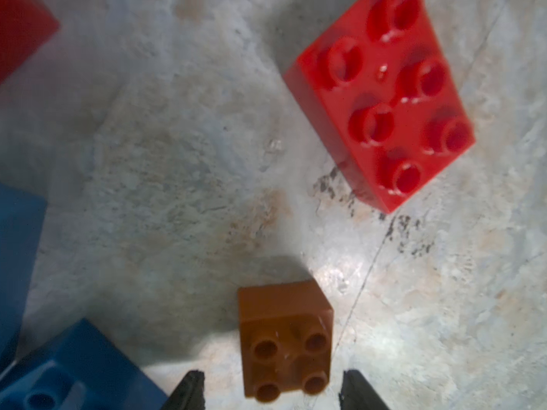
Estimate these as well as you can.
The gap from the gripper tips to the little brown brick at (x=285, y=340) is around 2.0 centimeters.
